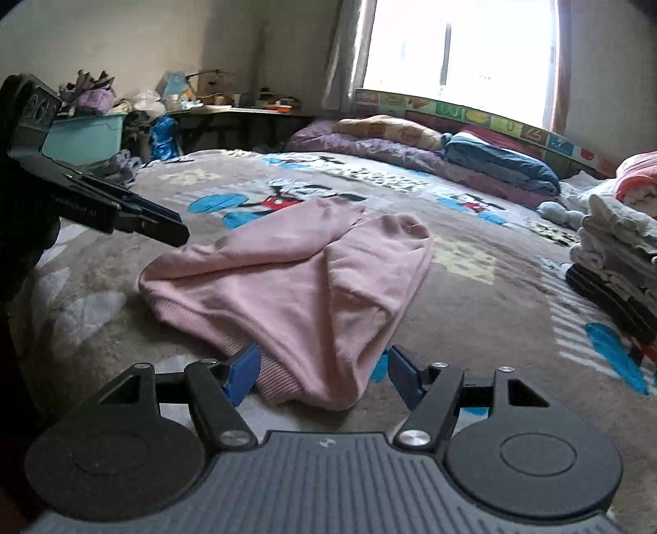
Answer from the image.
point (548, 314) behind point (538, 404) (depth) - 215 mm
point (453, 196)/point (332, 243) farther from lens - point (453, 196)
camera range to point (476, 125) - 1404 mm
